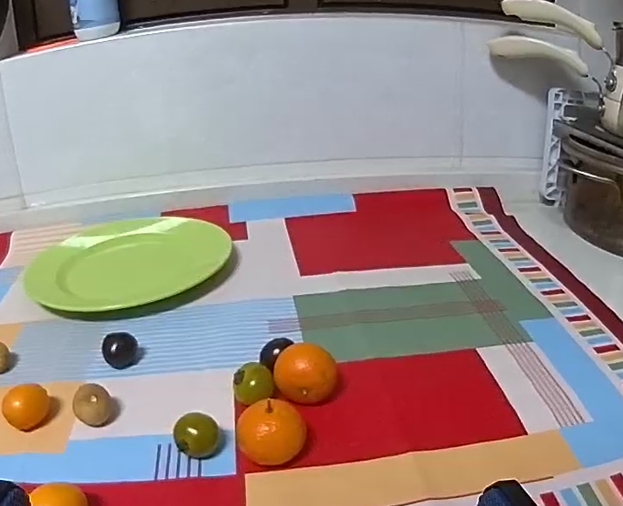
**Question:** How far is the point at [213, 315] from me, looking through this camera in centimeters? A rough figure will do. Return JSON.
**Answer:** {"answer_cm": 45}

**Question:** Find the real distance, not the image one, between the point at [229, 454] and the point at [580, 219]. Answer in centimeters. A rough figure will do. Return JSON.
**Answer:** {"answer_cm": 52}

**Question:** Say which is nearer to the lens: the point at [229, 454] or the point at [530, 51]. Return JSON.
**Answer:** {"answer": "point at [229, 454]"}

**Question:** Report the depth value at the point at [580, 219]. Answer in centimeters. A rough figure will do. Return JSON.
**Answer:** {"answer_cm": 61}

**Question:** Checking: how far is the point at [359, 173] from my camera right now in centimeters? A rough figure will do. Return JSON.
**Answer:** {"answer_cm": 69}

